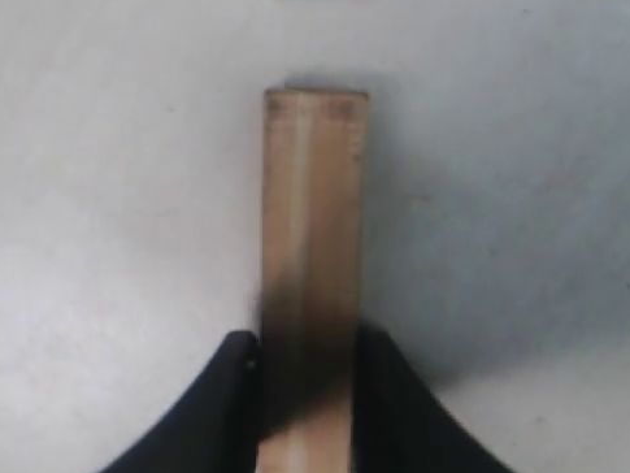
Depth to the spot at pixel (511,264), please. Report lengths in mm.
That's 117 mm.
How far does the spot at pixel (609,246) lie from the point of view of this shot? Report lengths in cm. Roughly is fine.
The spot at pixel (609,246) sits about 11 cm away.
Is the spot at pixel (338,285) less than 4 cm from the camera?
no
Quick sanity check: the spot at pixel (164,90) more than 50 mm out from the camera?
yes
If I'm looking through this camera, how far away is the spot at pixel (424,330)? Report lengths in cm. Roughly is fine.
About 12 cm from the camera.
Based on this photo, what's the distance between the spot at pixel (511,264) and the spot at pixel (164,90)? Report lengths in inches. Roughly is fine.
Straight line: 3 in.
